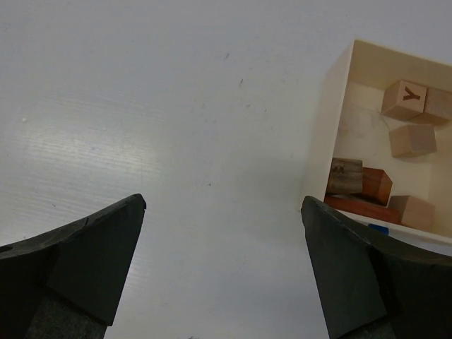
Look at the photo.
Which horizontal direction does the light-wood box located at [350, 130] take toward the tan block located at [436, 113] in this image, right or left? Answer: Right.
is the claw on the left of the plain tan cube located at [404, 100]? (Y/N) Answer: Y.
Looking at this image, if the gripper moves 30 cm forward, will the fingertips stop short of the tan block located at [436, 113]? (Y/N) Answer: N.
